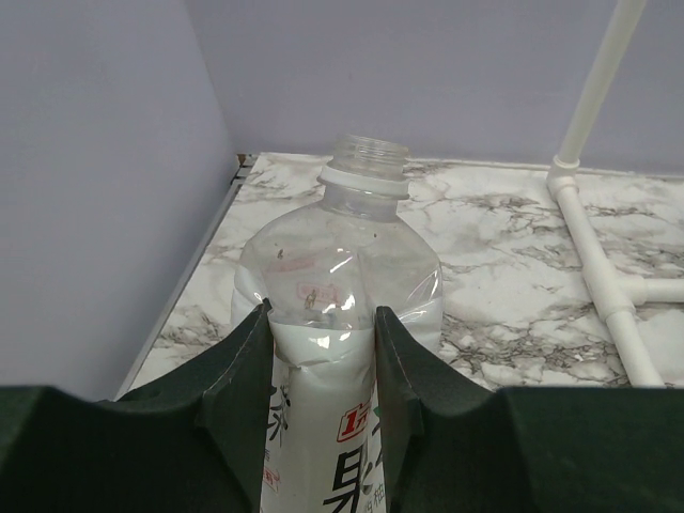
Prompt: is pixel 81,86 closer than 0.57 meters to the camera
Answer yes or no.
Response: yes

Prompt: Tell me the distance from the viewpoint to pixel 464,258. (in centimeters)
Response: 52.5 centimeters

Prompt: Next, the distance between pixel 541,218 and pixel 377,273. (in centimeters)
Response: 49.0 centimeters

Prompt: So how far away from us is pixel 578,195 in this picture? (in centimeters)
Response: 58.0 centimeters

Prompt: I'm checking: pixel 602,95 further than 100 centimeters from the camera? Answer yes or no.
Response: no

